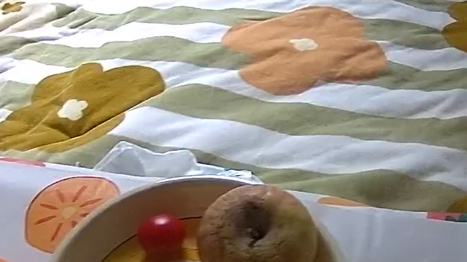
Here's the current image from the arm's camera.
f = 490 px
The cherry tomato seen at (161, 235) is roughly 1.3 inches across.
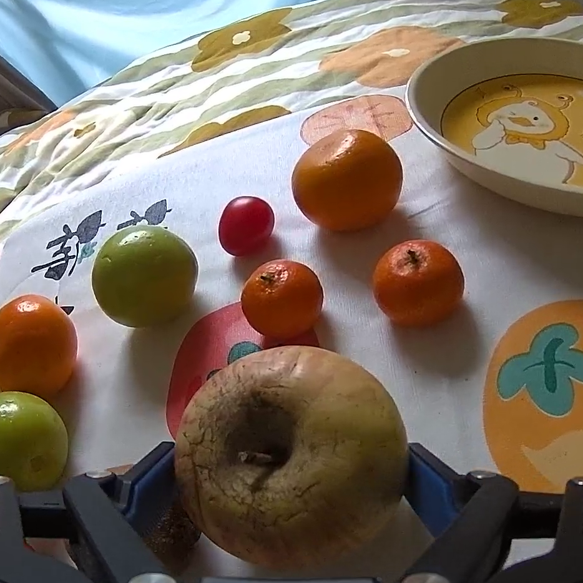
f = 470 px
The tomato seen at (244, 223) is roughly 1.2 inches across.
